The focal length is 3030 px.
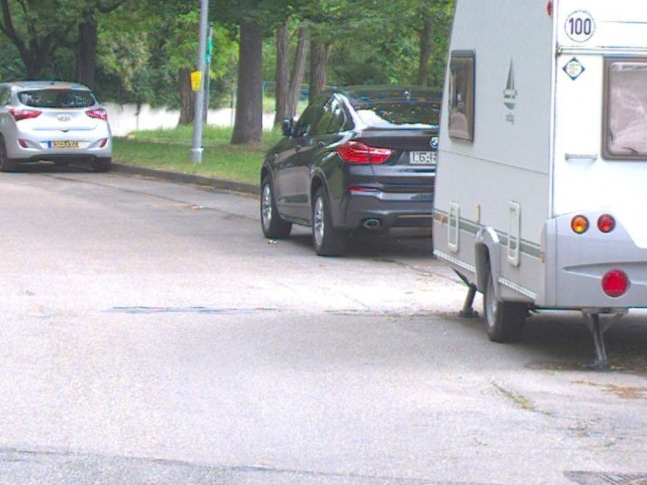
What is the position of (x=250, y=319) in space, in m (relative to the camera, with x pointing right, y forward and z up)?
(-0.51, 21.35, -0.54)

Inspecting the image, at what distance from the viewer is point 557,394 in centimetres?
1686

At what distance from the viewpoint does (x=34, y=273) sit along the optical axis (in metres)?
26.1

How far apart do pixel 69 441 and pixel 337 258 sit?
15.0 meters

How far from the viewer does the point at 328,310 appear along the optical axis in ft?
73.3

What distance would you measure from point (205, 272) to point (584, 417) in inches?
435

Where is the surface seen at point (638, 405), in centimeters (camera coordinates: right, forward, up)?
(170, 1633, -87)

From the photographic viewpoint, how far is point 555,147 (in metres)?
18.4

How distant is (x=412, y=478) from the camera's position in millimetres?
12817

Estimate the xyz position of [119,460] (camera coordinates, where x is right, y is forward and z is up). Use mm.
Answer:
(-894, 13386, -950)

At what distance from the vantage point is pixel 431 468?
43.3 ft

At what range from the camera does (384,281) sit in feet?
84.0

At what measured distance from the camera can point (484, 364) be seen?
18459 millimetres

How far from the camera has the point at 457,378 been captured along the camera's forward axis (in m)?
17.6

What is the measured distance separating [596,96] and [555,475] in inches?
199
